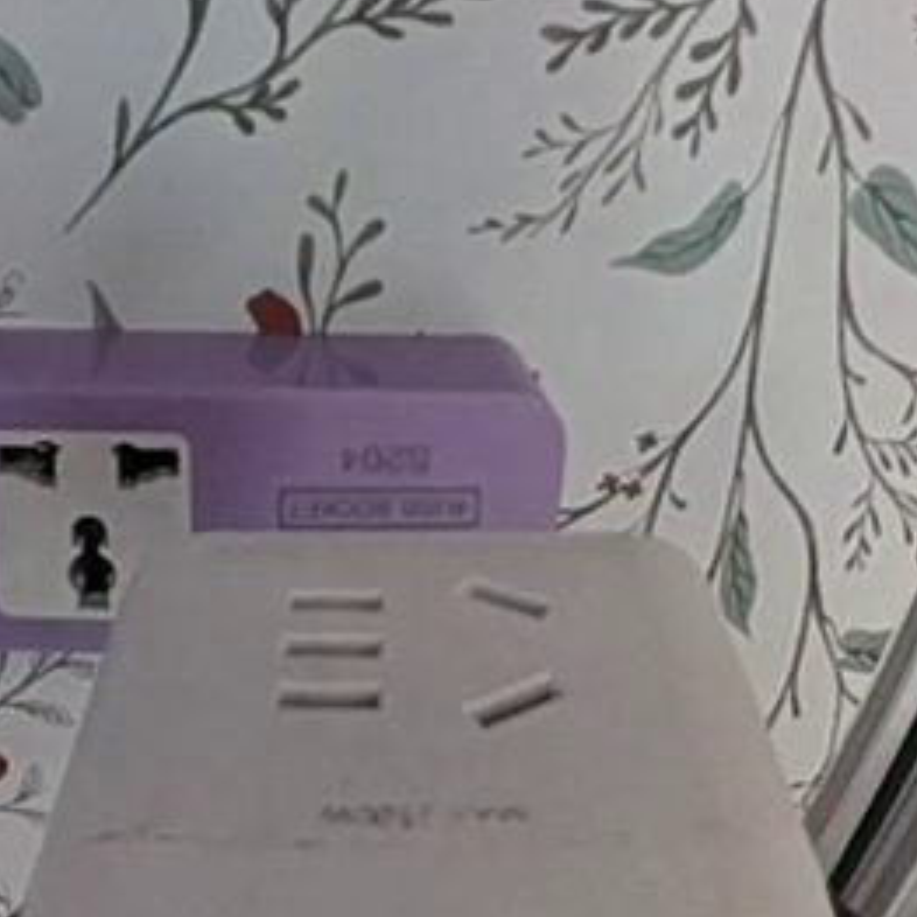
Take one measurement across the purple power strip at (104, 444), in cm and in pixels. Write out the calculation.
Actual span ≈ 5.3 cm
Edges: (102, 642), (106, 334)
Apparent span = sqrt((106 - 102)^2 + (642 - 334)^2) = 308 px
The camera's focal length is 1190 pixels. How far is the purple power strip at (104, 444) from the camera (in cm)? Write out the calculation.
Distance from the camera = focal length * actual span / apparent span = 1190 * 5.3 / 308 = 20.5 cm
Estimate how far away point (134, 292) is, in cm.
20.9
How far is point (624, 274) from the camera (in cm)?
22.0
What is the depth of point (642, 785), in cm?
7.9
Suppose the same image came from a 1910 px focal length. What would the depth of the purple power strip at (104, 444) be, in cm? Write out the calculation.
Distance from the camera = focal length * actual span / apparent span = 1910 * 5.3 / 308 = 32.9 cm
